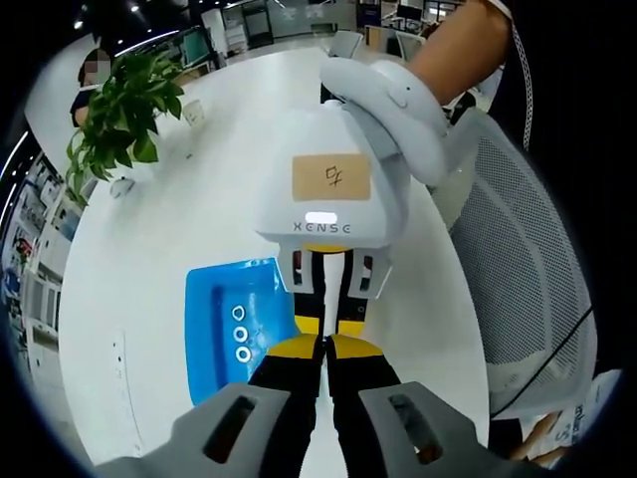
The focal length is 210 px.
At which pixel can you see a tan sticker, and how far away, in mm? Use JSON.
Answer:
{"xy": [330, 176], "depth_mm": 66}

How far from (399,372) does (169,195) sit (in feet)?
1.689

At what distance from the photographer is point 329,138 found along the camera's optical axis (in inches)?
2.57

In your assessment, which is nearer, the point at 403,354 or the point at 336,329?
the point at 336,329

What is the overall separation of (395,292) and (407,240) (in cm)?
7.5

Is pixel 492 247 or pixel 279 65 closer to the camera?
pixel 492 247

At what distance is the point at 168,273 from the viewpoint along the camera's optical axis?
0.274m

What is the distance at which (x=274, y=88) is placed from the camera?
576mm

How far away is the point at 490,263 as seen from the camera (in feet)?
0.794

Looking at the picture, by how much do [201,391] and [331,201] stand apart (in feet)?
0.808

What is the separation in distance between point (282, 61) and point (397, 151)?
1.220m

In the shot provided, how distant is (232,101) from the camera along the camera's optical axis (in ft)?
1.851

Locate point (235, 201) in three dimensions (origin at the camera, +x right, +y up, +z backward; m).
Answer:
(-0.147, 0.064, -0.329)

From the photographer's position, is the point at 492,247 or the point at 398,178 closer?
the point at 398,178

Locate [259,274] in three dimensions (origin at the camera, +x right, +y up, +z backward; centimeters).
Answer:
(-7.3, -4.0, -23.4)

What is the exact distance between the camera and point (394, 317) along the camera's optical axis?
227 millimetres

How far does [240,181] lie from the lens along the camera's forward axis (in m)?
0.351

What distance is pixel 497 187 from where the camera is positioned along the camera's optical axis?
22.0 cm
